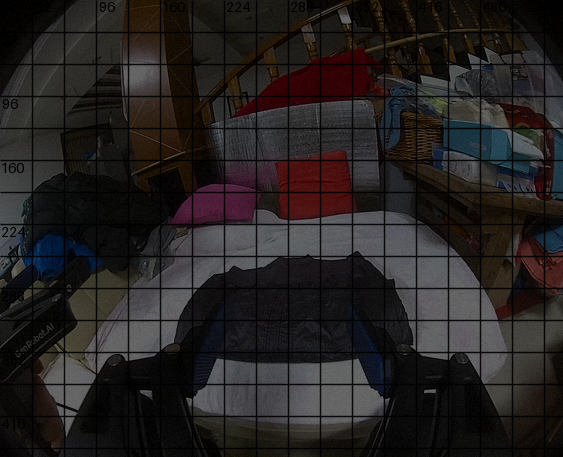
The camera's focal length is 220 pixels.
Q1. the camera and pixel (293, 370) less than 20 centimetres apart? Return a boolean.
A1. false

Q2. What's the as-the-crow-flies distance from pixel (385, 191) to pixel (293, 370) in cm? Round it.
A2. ~121 centimetres

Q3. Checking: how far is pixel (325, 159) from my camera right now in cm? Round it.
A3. ~113 centimetres

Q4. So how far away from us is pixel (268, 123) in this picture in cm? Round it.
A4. ~109 centimetres

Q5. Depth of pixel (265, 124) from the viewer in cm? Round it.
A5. ~110 centimetres

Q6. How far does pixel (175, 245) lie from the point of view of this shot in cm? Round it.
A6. ~93 centimetres

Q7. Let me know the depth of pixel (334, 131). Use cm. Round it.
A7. ~107 centimetres

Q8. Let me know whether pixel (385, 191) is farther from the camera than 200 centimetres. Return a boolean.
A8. false

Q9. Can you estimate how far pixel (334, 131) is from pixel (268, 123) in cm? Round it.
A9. ~38 centimetres

